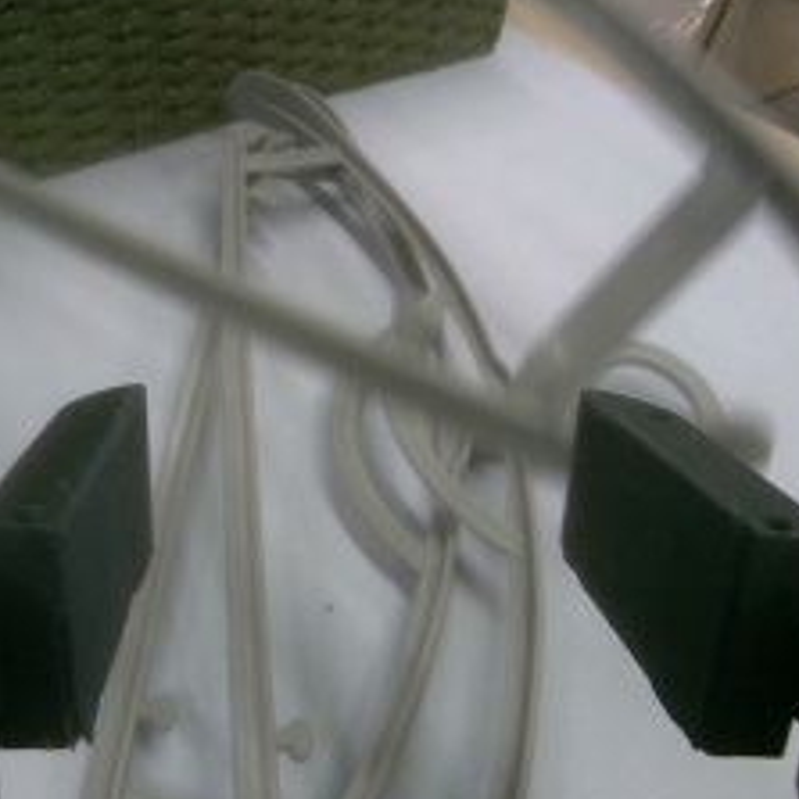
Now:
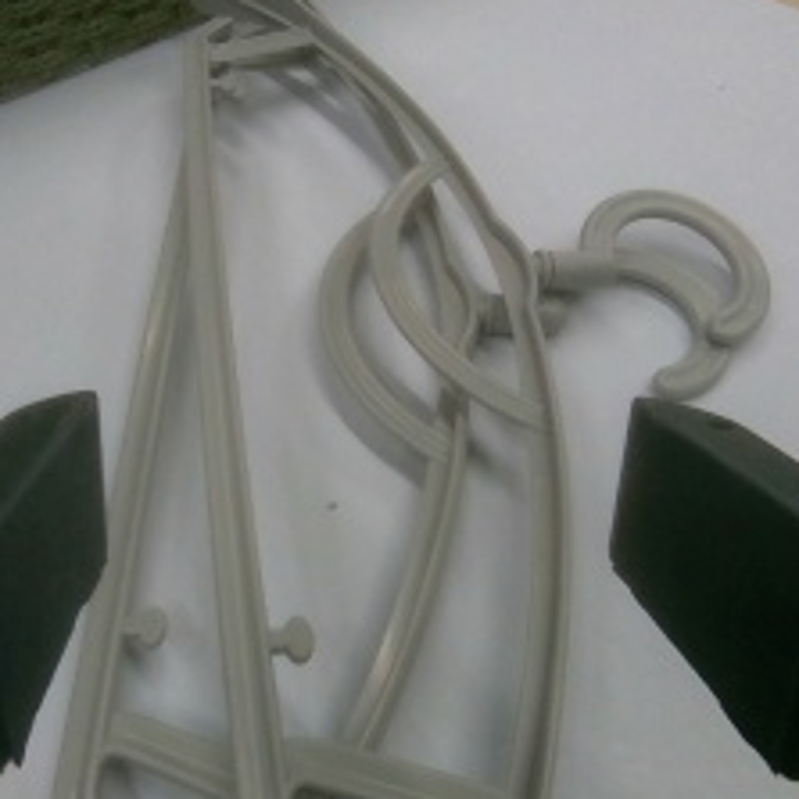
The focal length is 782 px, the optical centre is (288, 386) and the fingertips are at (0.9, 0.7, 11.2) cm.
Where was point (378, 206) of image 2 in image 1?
[388, 321]
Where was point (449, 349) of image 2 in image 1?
[444, 473]
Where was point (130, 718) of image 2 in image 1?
[139, 796]
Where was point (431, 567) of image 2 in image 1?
[418, 673]
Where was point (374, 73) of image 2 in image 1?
[391, 194]
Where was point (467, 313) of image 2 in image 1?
[461, 441]
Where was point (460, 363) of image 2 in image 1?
[453, 487]
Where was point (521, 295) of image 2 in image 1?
[510, 427]
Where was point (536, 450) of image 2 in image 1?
[516, 576]
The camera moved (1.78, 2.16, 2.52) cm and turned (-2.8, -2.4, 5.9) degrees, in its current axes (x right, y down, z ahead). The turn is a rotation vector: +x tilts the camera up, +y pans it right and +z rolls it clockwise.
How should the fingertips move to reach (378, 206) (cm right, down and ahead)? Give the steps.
Match in image 1: (388, 321)
Lens distortion: small
Without the rotation = (388, 321) rotated by (2.8, 2.4, -5.9) degrees = (413, 270)
Parallax in y = 270 − 206 = 64 px
Pixels from centre = 270 − 386 = -116 px
Depth = (focal length × move down − pixels from centre × move ahead) / parallax = (782 × 2.16 − (-116) × 2.52) / 64 = (1689.12 − (-292.32)) / 64 = 1981.44 / 64 = 31.0 cm
Right of the camera = (x − centre x) × depth / focal length = (378 − 288) × 31.0 / 782 = 3.6 cm
Down from the camera = (y − centre y) × depth / focal length = (206 − 386) × 31.0 / 782 = -7.1 cm
From the fingertips = (right, down, depth) − fingertips = (3.6, -7.1, 31.0) − (0.9, 0.7, 11.2) = (2.7, -7.8, 19.8) cm
If I closed now, would that point be between the fingertips? no
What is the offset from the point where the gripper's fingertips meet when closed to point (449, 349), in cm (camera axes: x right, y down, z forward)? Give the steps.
Match in image 1: (444, 473)
Lens distortion: small
Without the rotation = (444, 473) rotated by (2.8, 2.4, -5.9) degrees = (484, 417)
Parallax in y = 417 − 349 = 68 px
Pixels from centre = 417 − 386 = 31 px
Depth = (focal length × move down − pixels from centre × move ahead) / parallax = (782 × 2.16 − 31 × 2.52) / 68 = (1689.12 − 78.12) / 68 = 1611 / 68 = 23.7 cm
Right of the camera = (x − centre x) × depth / focal length = (449 − 288) × 23.7 / 782 = 4.9 cm
Down from the camera = (y − centre y) × depth / focal length = (349 − 386) × 23.7 / 782 = -1.1 cm
From the fingertips = (right, down, depth) − fingertips = (4.9, -1.1, 23.7) − (0.9, 0.7, 11.2) = (4.0, -1.8, 12.5) cm
If I closed now, would that point be between the fingertips? no
